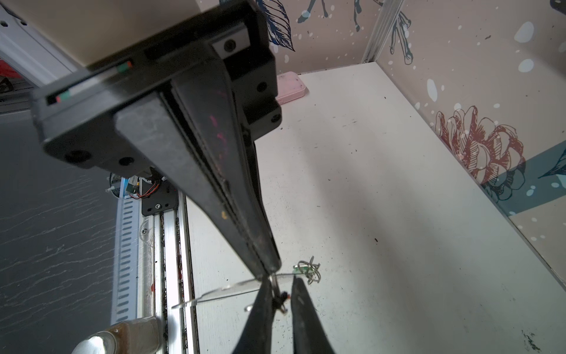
1. In this image, how far are the gripper's fingertips from the green tag at (298,269), in metres? Reply in plain English.
The distance separating the green tag at (298,269) from the fingertips is 0.311 meters.
